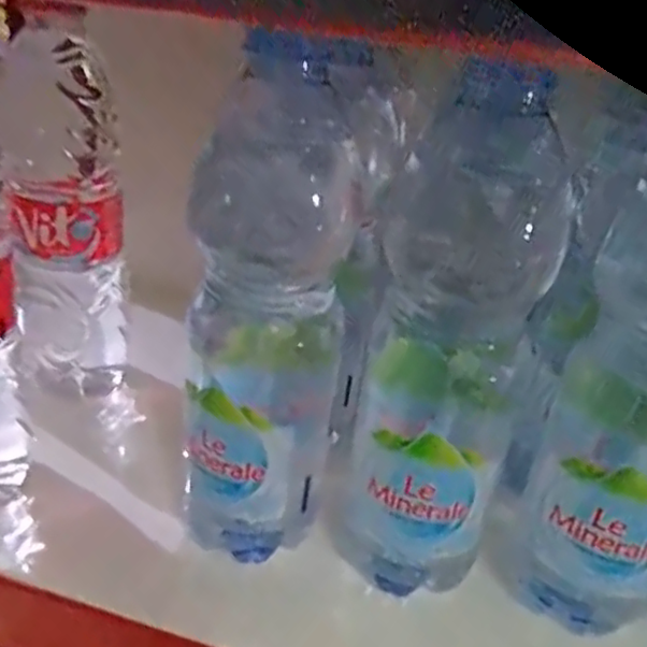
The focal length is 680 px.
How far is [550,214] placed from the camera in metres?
0.26

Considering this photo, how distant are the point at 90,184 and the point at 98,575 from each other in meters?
0.20

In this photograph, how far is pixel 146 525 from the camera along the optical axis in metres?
0.38

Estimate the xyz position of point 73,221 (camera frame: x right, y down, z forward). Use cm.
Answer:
(-13.4, -5.4, 36.2)

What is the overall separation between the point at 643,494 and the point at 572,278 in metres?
0.09

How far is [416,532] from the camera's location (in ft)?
0.94

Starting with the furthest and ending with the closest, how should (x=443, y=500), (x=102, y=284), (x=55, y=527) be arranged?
(x=102, y=284), (x=55, y=527), (x=443, y=500)

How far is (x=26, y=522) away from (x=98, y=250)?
5.75 inches

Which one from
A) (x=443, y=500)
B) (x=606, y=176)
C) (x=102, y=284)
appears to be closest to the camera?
(x=606, y=176)

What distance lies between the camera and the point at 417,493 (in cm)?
27.5

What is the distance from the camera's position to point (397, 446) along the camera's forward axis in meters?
0.27

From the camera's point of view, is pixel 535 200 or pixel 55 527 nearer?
pixel 535 200

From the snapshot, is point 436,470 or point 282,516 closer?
point 436,470

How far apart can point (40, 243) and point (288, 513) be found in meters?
0.20

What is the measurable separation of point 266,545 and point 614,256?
196 mm

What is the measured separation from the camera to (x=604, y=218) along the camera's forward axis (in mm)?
255

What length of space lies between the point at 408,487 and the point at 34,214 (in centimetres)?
23.6

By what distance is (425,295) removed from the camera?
27.3 centimetres

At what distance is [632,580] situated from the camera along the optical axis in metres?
0.28

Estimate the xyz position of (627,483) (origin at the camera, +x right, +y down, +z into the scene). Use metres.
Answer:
(0.117, 0.061, 0.260)

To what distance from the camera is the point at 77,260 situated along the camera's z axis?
372mm

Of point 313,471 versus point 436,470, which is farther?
point 313,471

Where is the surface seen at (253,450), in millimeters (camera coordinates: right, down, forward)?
(-29, 52, 279)
